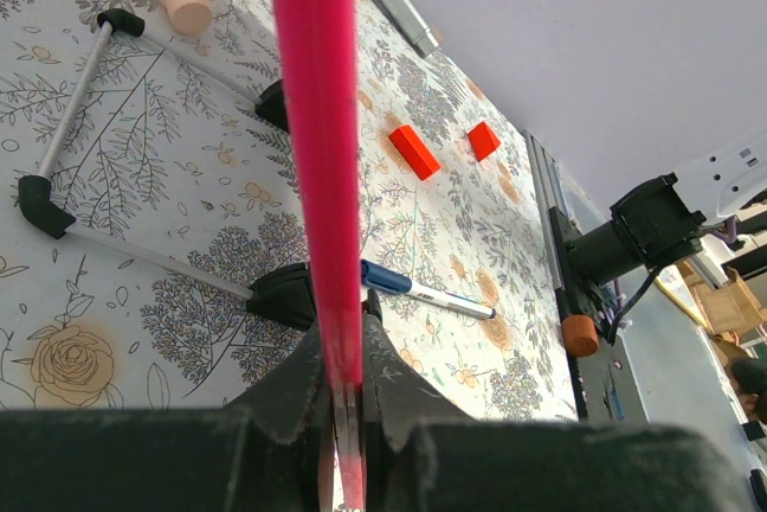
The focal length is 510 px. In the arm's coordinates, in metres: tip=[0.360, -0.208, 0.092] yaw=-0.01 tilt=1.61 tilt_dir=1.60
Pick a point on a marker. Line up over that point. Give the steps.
Marker: pixel (381, 280)
Spot straight below the gripper: (209, 425)
Error right in the picture ≈ 0.087 m
Error up in the picture ≈ 0.117 m
Picture right, in the arm's axes = (cos(yaw), sin(yaw)) = (cos(-0.01), sin(-0.01)) = (1.000, -0.010)
Picture up, in the arm's axes = (-sin(yaw), cos(yaw)) = (0.010, 1.000)
Move = error right × picture right + error up × picture up = 0.087 × (1.000, -0.010) + 0.117 × (0.010, 1.000) = (0.088, 0.116) m
Target = tip + move = (0.360, -0.208) + (0.088, 0.116) = (0.448, -0.092) m
Distance to move = √(0.088² + 0.116²) = 0.146 m
Lined up already (within 0.02 m)? 0.146 ≥ 0.02, so no
